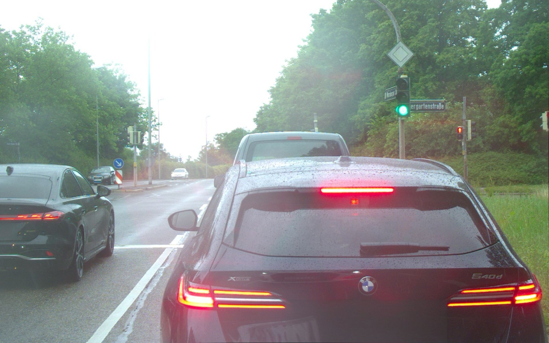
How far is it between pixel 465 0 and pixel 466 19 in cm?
118

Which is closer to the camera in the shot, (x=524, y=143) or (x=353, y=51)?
(x=524, y=143)

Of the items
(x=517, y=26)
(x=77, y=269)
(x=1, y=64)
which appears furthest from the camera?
(x=1, y=64)

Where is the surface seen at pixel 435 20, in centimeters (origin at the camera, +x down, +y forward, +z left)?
(-931, 6221, -1033)

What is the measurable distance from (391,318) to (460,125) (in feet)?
154

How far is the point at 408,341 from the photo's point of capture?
13.6 ft

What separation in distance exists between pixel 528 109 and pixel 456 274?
46.7m

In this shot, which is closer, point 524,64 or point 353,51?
point 524,64

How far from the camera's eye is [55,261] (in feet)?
36.6

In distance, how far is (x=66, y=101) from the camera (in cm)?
7853

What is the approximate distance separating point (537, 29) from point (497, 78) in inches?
289

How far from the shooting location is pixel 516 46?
5262cm

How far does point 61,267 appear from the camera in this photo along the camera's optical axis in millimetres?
11251

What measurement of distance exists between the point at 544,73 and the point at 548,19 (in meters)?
3.06

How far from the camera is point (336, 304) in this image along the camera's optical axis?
419cm

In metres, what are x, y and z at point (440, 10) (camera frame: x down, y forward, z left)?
(-9.43, 59.09, -10.10)

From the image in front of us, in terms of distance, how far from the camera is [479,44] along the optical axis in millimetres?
57019

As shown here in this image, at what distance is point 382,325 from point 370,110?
54.9 meters

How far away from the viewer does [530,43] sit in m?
57.0

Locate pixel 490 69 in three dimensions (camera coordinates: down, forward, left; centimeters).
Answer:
(-593, 5902, -1314)

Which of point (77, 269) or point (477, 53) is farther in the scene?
point (477, 53)

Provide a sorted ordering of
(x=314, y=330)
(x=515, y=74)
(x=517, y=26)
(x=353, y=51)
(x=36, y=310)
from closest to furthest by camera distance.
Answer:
1. (x=314, y=330)
2. (x=36, y=310)
3. (x=515, y=74)
4. (x=517, y=26)
5. (x=353, y=51)

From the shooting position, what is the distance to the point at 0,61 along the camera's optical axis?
225 feet
